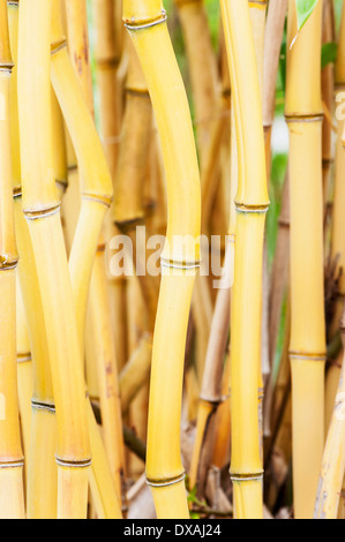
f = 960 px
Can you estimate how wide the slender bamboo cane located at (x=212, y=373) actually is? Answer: ~0.015 metres
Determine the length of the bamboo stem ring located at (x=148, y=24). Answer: ~0.027 metres
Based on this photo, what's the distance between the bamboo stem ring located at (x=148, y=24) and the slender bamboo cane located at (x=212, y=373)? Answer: ~0.364 metres
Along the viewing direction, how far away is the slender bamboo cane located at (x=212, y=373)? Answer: ~0.902 metres
